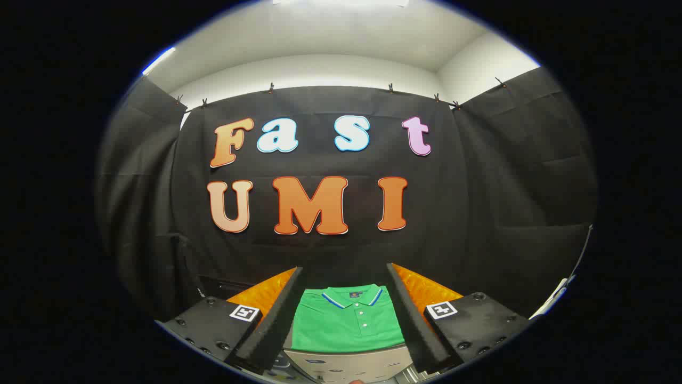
Give the depth of point <331, 88> relative to the camera. Measure in centimetres.
Depth: 90.6 cm.
Between point <267, 208> and point <334, 248>, how far is it? Measure in centimetres.
It comes to 41.5 cm.
Determine whether point <267, 208> is positioned at a distance of less than 50 cm from the camera.
no
What's the z-distance of point <240, 173> from the camera? Measure in centimetres.
It's roughly 79.9 cm from the lens.
How far back from the lens is point <368, 277>? Measure in centimetres.
Around 85.2 cm.
What is the depth value of point <435, 256>? Measure in centimetres.
Roughly 88.4 cm.
